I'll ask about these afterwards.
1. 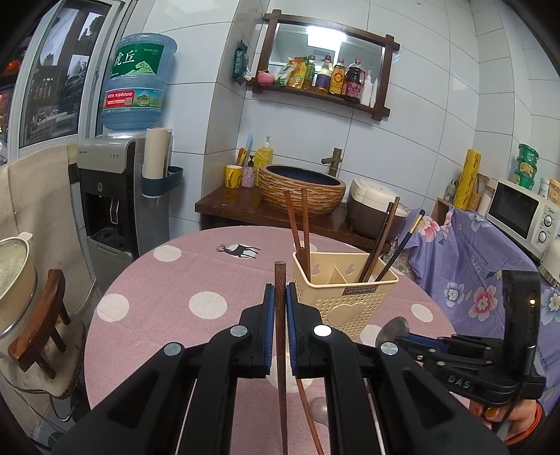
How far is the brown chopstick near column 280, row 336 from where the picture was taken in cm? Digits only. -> 11.7
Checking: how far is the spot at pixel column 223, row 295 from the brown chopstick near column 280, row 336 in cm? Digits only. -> 30.1
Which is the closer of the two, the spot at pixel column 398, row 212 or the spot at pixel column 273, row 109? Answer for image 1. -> spot at pixel column 398, row 212
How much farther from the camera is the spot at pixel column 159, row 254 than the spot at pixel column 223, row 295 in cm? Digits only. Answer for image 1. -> 6.5
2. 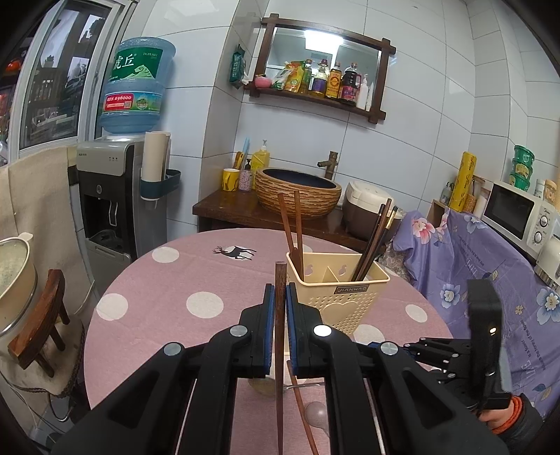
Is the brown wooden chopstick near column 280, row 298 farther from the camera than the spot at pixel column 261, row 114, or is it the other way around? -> spot at pixel column 261, row 114
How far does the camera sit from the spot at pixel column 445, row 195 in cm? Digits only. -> 105.0
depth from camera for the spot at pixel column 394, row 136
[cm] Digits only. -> 101.6
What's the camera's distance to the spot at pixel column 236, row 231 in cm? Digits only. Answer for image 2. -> 66.4
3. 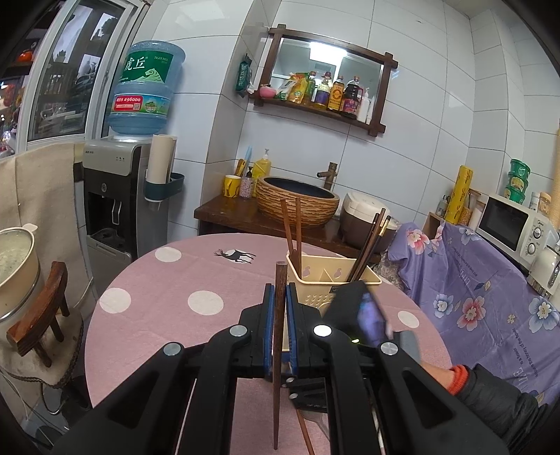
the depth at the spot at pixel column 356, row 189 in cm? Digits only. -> 119.3
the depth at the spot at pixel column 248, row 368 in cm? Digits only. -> 6.4
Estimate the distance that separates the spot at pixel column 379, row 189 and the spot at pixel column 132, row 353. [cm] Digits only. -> 133.4
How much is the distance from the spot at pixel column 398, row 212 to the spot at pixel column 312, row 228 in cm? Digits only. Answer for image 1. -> 33.1
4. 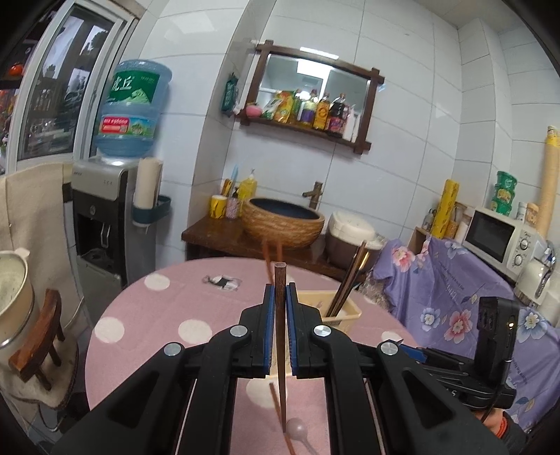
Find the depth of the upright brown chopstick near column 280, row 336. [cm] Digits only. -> 11.5
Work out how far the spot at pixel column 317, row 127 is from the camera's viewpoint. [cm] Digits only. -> 102.4
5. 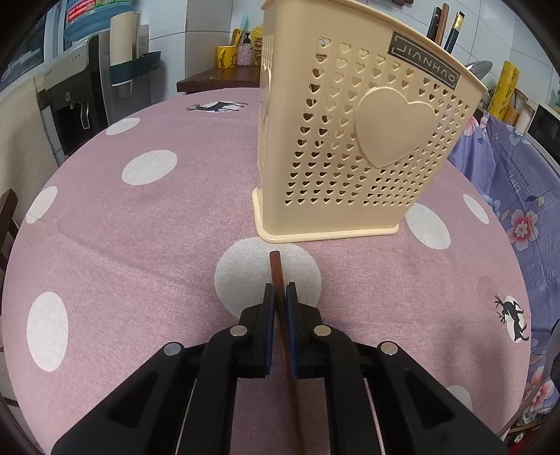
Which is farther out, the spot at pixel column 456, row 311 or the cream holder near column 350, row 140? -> spot at pixel column 456, row 311
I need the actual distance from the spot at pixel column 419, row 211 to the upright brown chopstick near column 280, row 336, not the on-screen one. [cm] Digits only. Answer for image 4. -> 145.6
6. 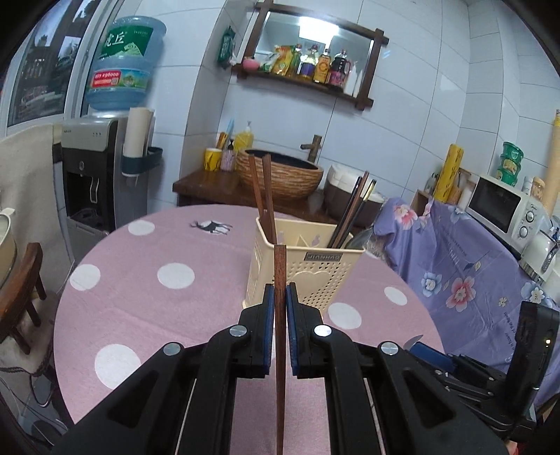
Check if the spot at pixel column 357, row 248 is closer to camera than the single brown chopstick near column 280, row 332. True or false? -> False.
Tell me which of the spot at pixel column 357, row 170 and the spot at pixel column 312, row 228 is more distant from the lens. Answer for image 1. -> spot at pixel column 357, row 170
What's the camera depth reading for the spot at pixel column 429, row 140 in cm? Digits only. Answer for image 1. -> 96.7
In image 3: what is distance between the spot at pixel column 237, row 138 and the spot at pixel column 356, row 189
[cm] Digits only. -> 74.7
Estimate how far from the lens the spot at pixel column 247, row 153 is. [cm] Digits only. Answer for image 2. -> 112.7
